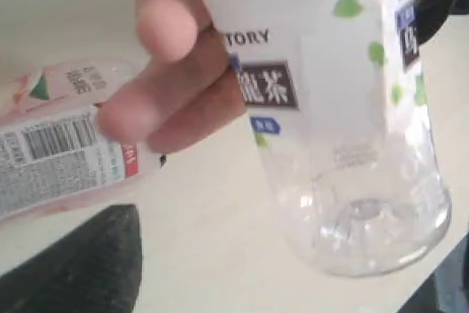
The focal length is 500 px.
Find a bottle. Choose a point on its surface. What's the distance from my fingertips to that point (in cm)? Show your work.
Where the fingertips would meet: at (312, 243), depth ≈ 12.0 cm
Bottle: at (49, 160), depth ≈ 19.7 cm
Forward = object depth − fingertip depth = 19.7 − 12.0 = 7.7 cm
Right of the fingertips ≈ -10.2 cm
Down from the fingertips ≈ -1.2 cm
Distance = √(forward² + right² + down²) = √(7.7² + (-10.2)² + (-1.2)²) = 12.8 cm
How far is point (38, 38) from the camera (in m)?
0.246
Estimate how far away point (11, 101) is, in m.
0.199
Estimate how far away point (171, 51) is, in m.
0.138
